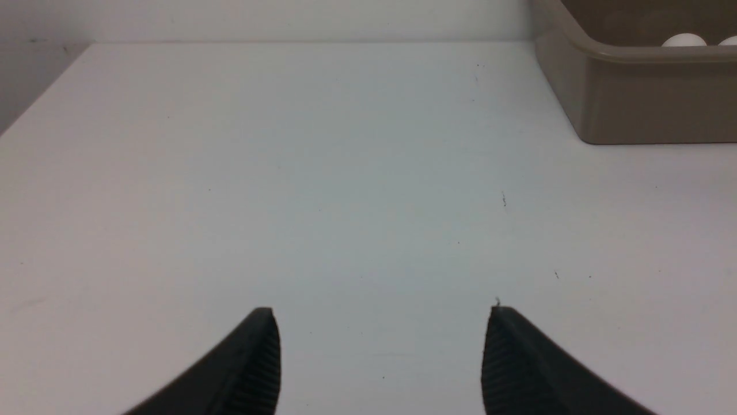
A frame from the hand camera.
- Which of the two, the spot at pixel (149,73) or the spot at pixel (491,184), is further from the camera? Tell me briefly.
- The spot at pixel (149,73), I'd say.
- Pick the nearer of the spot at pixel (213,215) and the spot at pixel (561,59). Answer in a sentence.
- The closer one is the spot at pixel (213,215).
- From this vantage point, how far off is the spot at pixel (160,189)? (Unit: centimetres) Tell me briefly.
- Depth: 36.5 centimetres.
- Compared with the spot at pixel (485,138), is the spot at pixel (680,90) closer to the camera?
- yes
